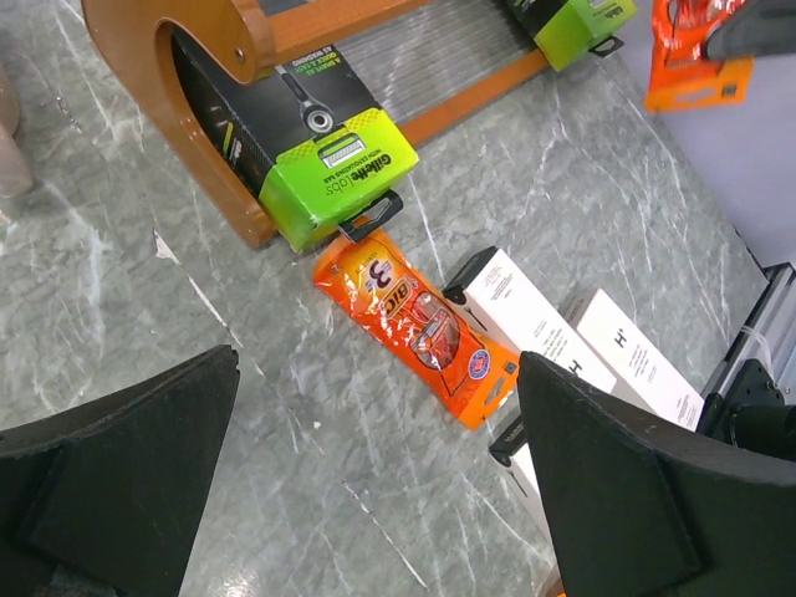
If a wipe transition reveals the image starting from the left edge, is the gripper revealed before or after the lime-green pack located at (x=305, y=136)?
A: before
B: after
=> B
If the camera image were accidentally flipped horizontally once, which side of the gripper would the lime-green pack be on, right or left?
A: right
B: left
=> A
